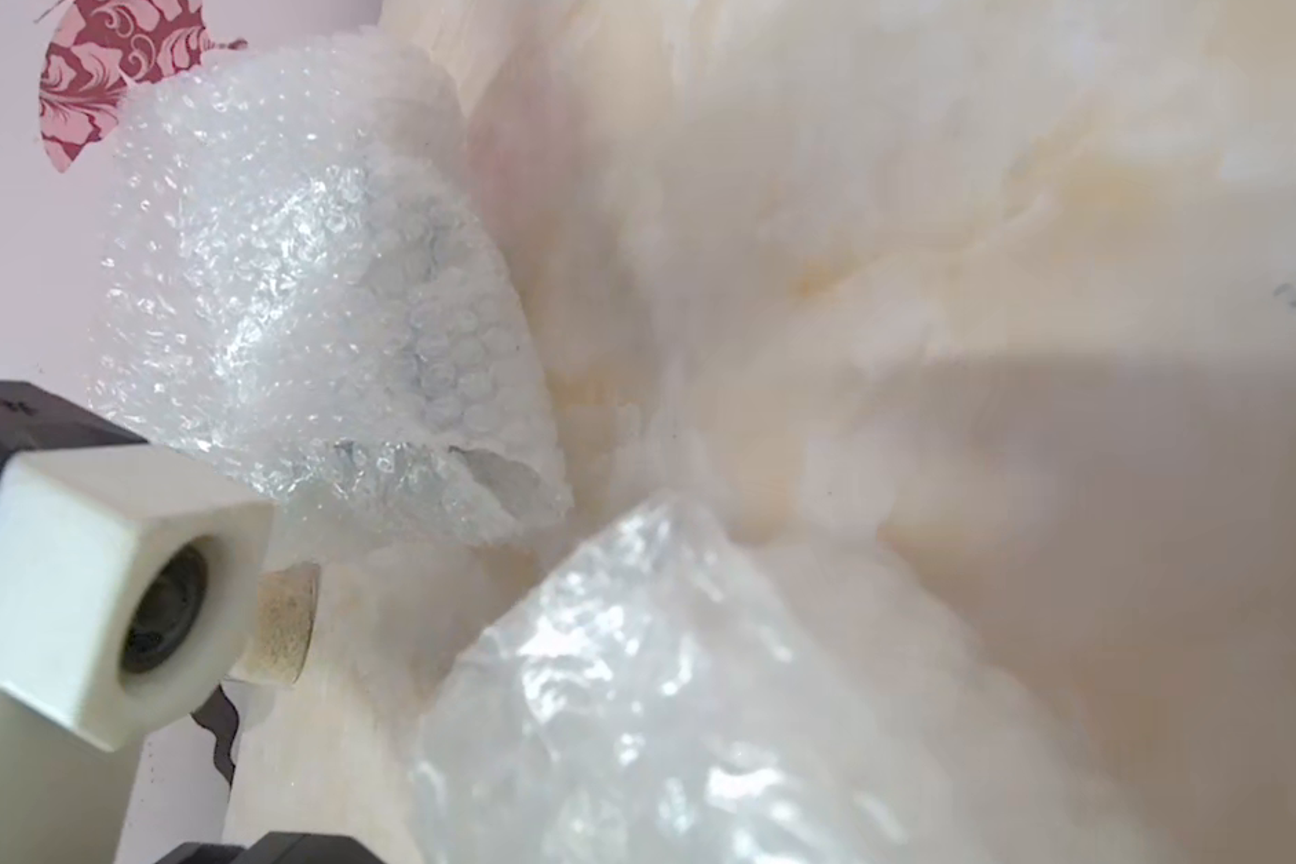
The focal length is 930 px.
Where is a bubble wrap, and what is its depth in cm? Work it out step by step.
Position in the image: (313, 346)
Opposite edges: (247, 53), (354, 553)
Size in the image = sqrt((354 - 247)^2 + (553 - 53)^2) = 511 px
Physical size ≈ 15.6 cm
Distance = focal length * physical size / size in the image = 930 * 15.6 / 511 = 28.4 cm
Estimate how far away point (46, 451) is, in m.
0.12
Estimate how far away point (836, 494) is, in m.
0.17
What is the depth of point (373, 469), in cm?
25.8
